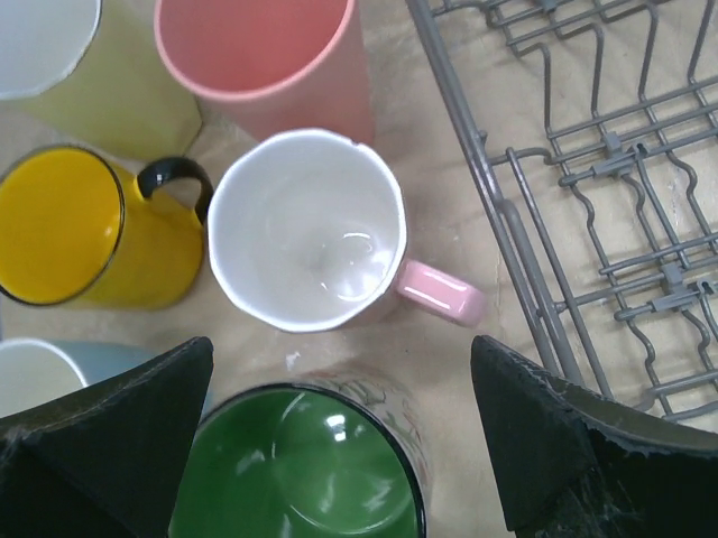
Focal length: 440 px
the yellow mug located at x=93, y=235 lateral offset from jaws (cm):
18 left
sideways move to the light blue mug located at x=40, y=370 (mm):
156 left
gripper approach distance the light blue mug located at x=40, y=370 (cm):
3
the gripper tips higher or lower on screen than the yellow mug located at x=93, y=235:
lower
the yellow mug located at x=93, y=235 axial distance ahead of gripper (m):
0.14
